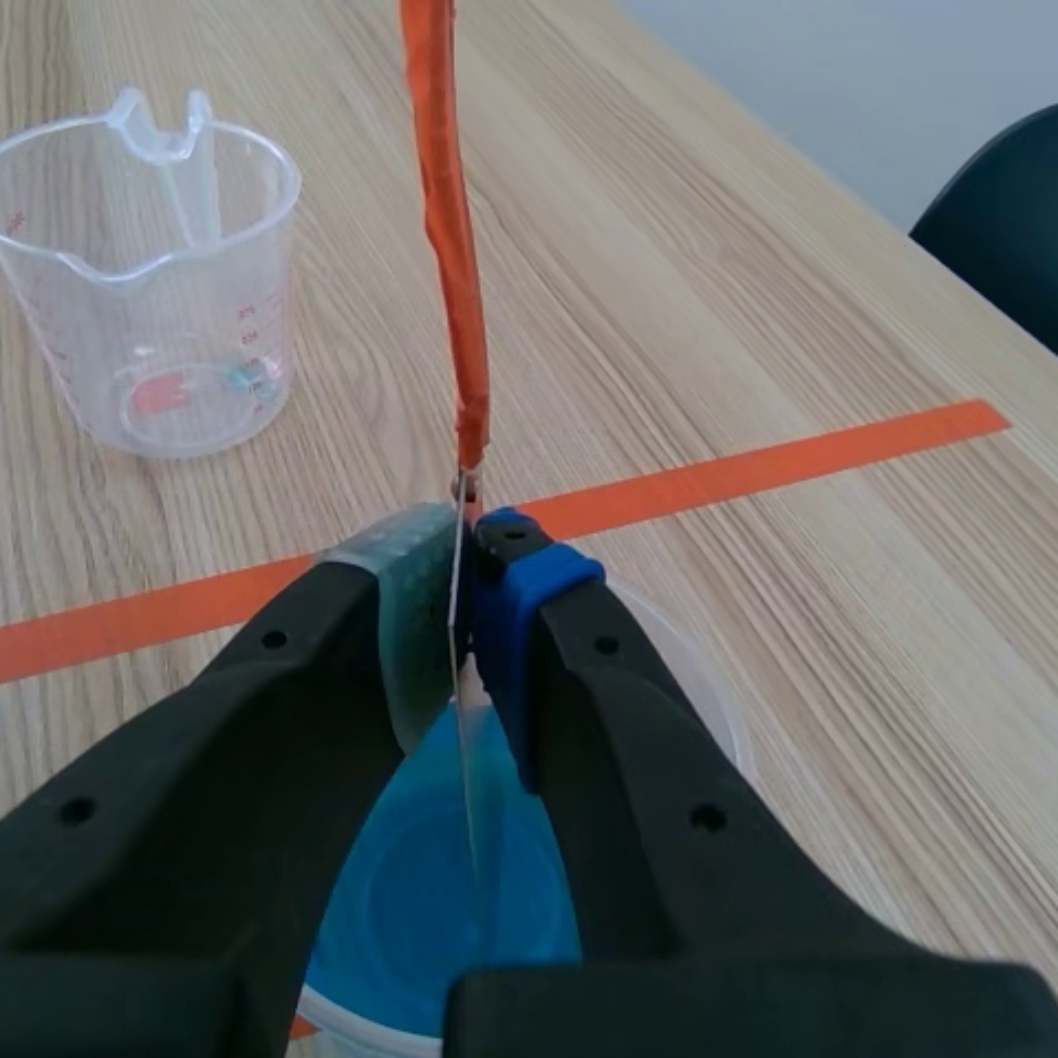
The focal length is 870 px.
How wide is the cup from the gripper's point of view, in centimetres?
9.0 cm
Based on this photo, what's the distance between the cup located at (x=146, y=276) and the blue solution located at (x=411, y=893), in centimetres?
17.3 cm
